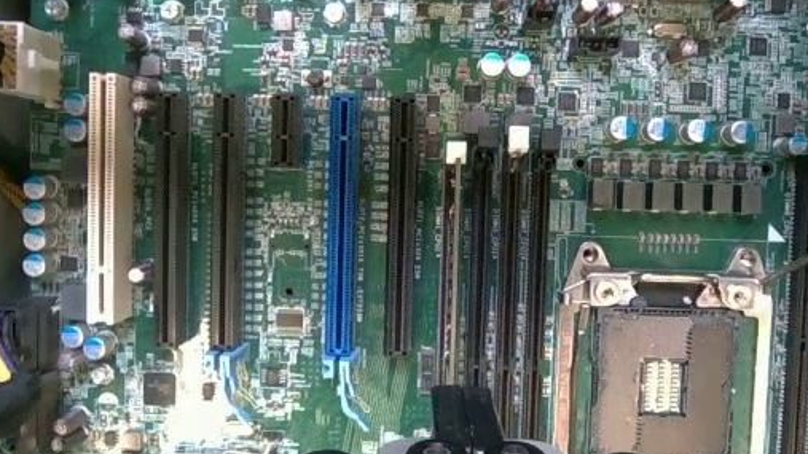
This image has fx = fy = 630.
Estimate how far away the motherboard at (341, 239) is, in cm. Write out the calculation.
Physical size ≈ 27.6 cm
Endpoints: (25, 262), (806, 207)
Apparent size = √((806 - 25)² + (262 - 207)²) = 783 px
Depth = focal length × physical size / apparent size = 630 × 27.6 / 783 = 22.2 cm
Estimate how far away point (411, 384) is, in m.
0.227
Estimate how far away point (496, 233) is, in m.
0.223
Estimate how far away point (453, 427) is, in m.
0.125
